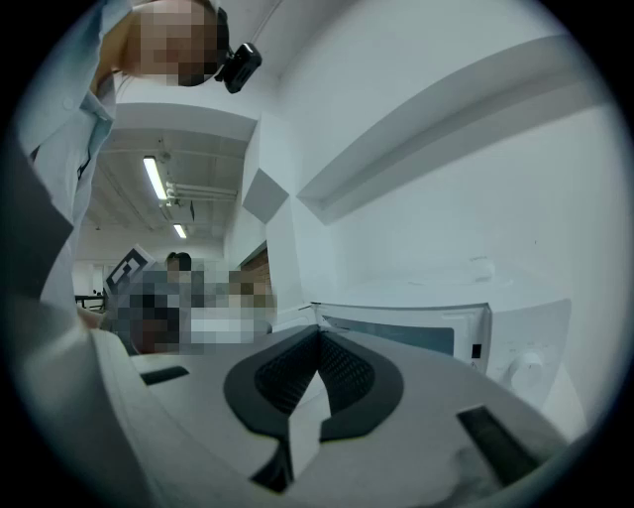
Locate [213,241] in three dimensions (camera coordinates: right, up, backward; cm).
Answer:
(-343.6, 36.4, -435.7)

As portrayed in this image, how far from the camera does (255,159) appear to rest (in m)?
0.687

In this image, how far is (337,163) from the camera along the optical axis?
0.504m

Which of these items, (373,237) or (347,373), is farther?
(373,237)

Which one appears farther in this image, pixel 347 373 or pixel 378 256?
pixel 378 256

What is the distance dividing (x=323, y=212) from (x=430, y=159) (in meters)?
0.523

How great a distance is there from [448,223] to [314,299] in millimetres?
553

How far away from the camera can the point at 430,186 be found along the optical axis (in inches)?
14.52

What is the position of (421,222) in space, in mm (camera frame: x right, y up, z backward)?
(322, 92, -402)

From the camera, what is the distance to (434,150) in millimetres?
337

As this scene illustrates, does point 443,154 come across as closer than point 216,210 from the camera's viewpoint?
Yes

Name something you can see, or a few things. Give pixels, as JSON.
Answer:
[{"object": "knob", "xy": [520, 368]}]

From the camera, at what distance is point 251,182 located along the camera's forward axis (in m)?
0.711

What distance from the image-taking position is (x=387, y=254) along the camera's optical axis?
0.499 m

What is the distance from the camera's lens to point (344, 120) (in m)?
0.423

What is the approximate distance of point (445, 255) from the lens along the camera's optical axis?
0.350 m

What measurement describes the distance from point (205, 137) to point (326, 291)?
2.493 m

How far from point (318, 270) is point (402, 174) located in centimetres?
50.6
